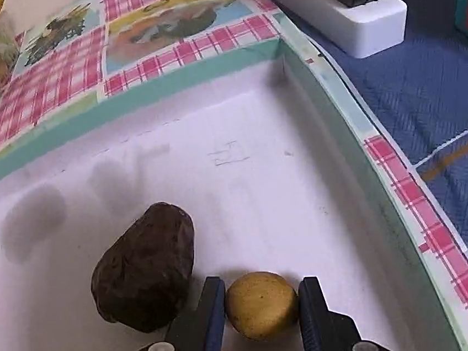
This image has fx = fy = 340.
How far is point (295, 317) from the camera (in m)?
0.11
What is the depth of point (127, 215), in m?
0.16
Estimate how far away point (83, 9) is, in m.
0.31
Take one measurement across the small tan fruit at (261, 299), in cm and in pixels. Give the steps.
Real size ≈ 2.4 cm
Endpoints: (261, 271), (261, 339)
Size in the image = 339 − 271 = 68 px
